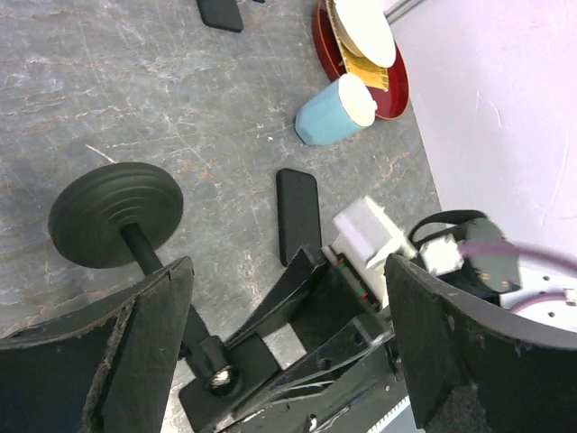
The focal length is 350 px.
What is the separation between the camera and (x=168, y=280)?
11.8 cm

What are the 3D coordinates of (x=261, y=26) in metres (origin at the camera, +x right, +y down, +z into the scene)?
(-0.053, -0.319, 0.585)

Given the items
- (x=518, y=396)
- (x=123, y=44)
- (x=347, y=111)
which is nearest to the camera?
(x=518, y=396)

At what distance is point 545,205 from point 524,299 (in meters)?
0.548

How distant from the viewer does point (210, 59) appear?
0.498 metres

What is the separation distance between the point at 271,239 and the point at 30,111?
0.307m

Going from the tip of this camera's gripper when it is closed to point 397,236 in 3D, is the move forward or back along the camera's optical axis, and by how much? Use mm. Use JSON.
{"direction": "forward", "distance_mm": 52}

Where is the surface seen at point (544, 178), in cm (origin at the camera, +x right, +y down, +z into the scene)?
(53.2, -8.4, 74.2)

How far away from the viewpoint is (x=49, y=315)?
0.314 meters

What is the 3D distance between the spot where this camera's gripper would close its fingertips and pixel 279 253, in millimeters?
355

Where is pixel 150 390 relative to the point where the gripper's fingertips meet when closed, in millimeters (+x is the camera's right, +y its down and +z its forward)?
(-41, 32, -46)

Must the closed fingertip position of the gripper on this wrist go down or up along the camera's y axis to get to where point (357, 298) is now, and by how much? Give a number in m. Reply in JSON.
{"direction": "down", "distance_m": 0.036}

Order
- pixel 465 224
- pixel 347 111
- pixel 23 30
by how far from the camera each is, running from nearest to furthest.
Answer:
pixel 465 224 → pixel 23 30 → pixel 347 111

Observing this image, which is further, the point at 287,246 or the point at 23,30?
the point at 287,246

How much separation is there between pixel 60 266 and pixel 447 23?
94.0cm

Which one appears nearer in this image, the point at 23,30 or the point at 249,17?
the point at 23,30

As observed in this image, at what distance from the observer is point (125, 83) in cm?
40.8

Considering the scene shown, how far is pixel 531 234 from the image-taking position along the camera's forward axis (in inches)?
30.28

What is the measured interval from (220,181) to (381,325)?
303 millimetres

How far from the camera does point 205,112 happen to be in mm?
473

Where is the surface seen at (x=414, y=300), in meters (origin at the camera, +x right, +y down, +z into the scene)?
(0.039, 0.027, 0.114)

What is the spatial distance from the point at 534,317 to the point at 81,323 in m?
0.356

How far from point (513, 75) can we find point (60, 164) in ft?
2.830

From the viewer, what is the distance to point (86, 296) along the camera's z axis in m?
0.335

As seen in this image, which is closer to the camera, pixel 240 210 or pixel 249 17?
pixel 240 210

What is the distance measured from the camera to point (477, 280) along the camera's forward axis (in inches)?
9.50

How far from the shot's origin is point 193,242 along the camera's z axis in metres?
0.421
